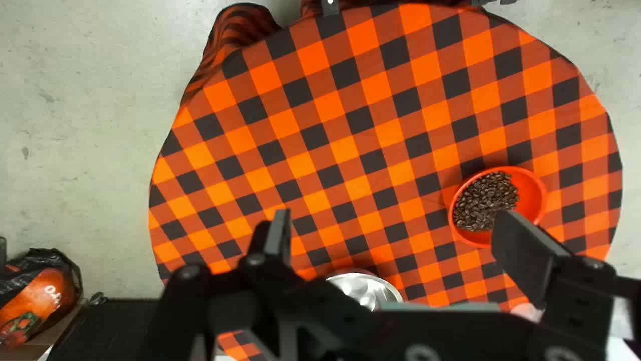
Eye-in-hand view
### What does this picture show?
A black gripper is held above a round table with a checked cloth, where a bowl of coffee beans and a shiny metal bowl are sitting.

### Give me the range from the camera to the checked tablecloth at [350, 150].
652 millimetres

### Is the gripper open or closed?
The gripper is open, with its two fingers spread apart.

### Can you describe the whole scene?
The camera looks down on a round table covered in an orange and black checked cloth, standing on a grey floor. An orange-red bowl of dark coffee beans sits on the right, and a silver bowl is partly hidden behind the black gripper at the bottom. A black and orange bag lies off the table at the lower left.

